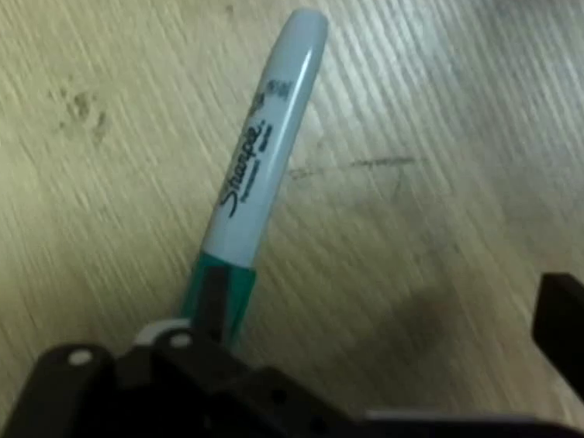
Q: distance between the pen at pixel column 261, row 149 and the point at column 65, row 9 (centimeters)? 8.5cm
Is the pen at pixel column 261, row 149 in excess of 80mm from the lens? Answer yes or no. yes
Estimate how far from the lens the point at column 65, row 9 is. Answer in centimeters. 19.6cm
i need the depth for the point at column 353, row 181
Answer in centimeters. 20.0cm
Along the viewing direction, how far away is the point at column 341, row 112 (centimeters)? 19.9cm
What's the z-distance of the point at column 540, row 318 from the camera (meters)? 0.156m
